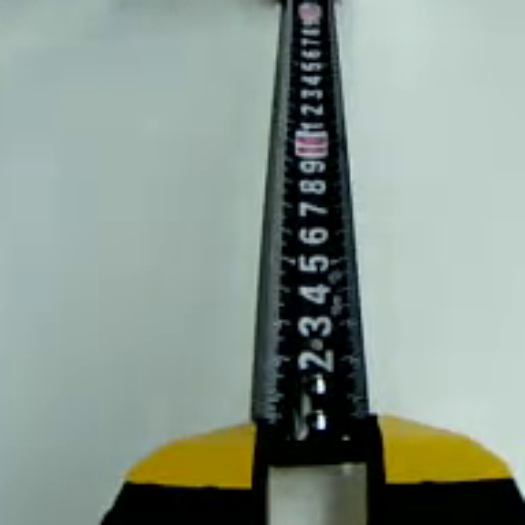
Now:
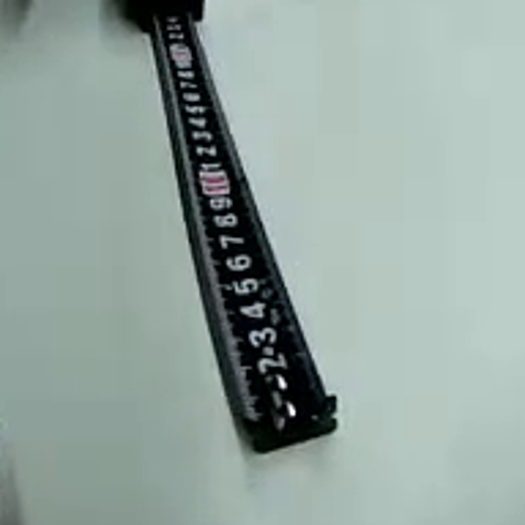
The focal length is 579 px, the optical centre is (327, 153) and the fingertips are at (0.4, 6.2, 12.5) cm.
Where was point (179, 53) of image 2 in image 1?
[308, 11]
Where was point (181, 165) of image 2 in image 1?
[279, 120]
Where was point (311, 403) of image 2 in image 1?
[347, 418]
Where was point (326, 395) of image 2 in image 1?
[368, 412]
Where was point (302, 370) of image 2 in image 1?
[348, 377]
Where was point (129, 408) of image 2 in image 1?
[145, 374]
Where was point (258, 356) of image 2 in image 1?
[302, 348]
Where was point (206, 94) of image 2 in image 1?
[327, 53]
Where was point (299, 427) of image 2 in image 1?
[322, 445]
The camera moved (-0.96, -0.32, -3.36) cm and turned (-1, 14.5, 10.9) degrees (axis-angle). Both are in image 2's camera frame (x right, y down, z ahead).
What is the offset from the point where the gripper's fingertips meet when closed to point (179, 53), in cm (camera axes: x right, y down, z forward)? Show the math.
Match in image 1: (308, 11)
Lens distortion: too large to triangulate
Depth ~ 28.9 cm
Right of the camera ~ -7.7 cm
Down from the camera ~ -5.2 cm
Offset = (right, down, depth) - fingertips = (-7.7, -5.2, 28.9) - (0.4, 6.2, 12.5) = (-8.1, -11.4, 16.4) cm
Would closing now pinch that exact spot? no
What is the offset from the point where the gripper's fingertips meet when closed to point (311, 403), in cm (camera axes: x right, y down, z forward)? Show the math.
Match in image 1: (347, 418)
Lens distortion: too large to triangulate
Depth ~ 15.0 cm
Right of the camera ~ -0.5 cm
Down from the camera ~ 6.9 cm
Offset = (right, down, depth) - fingertips = (-0.5, 6.9, 15.0) - (0.4, 6.2, 12.5) = (-0.9, 0.7, 2.5) cm
Would closing now pinch that exact spot? no
